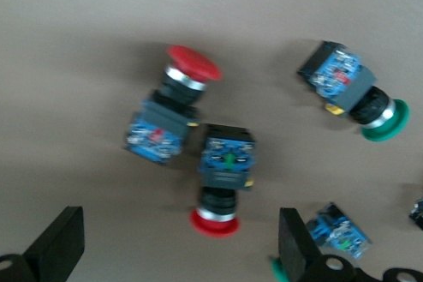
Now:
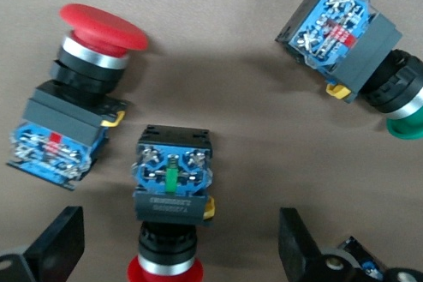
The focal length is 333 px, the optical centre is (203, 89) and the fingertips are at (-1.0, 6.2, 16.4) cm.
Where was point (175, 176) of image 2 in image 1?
[231, 159]
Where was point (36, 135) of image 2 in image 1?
[146, 129]
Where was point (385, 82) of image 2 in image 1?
[364, 107]
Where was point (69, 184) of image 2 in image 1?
[163, 162]
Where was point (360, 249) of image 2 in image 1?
[336, 209]
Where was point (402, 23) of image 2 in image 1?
[376, 68]
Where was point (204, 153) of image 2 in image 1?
[251, 145]
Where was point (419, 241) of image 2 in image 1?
[374, 205]
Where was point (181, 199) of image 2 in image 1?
[232, 173]
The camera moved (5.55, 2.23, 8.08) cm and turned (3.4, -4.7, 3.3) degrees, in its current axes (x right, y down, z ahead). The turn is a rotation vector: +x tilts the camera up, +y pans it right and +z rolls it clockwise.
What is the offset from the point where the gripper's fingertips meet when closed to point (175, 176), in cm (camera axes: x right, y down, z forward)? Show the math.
In image 1: (231, 159)
Lens distortion: small
Corrected for the turn = (231, 159) rotated by (-3.4, 4.7, -3.3) degrees = (264, 178)
Shift in x = 264 - 175 = 89 px
Pixels from centre = 264 - 203 = 61 px
Depth = (focal length * move right - pixels from centre * move ahead) / shift = (333 * 5.55 - 61 * 8.08) / 89 = (1848.15 - 492.88) / 89 = 1355.27 / 89 = 15.2 cm
Right of the camera = (x - centre x) * depth / focal length = (175 - 203) * 15.2 / 333 = -1.3 cm
Down from the camera = (y - centre y) * depth / focal length = (176 - 89) * 15.2 / 333 = 4.0 cm
Offset = (right, down, depth) - fingertips = (-1.3, 4.0, 15.2) - (-1.0, 6.2, 16.4) = (-0.3, -2.2, -1.2) cm
Is that point where the fingertips would close? no
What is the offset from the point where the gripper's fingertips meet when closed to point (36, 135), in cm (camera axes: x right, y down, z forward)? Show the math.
In image 1: (146, 129)
Lens distortion: small
Corrected for the turn = (146, 129) rotated by (-3.4, 4.7, -3.3) degrees = (176, 151)
Shift in x = 176 - 36 = 140 px
Pixels from centre = 176 - 203 = -27 px
Depth = (focal length * move right - pixels from centre * move ahead) / shift = (333 * 5.55 - (-27) * 8.08) / 140 = (1848.15 - (-218.16)) / 140 = 2066.31 / 140 = 14.8 cm
Right of the camera = (x - centre x) * depth / focal length = (36 - 203) * 14.8 / 333 = -7.4 cm
Down from the camera = (y - centre y) * depth / focal length = (135 - 89) * 14.8 / 333 = 2.0 cm
Offset = (right, down, depth) - fingertips = (-7.4, 2.0, 14.8) - (-1.0, 6.2, 16.4) = (-6.4, -4.2, -1.6) cm
Is that point where the fingertips would close? no
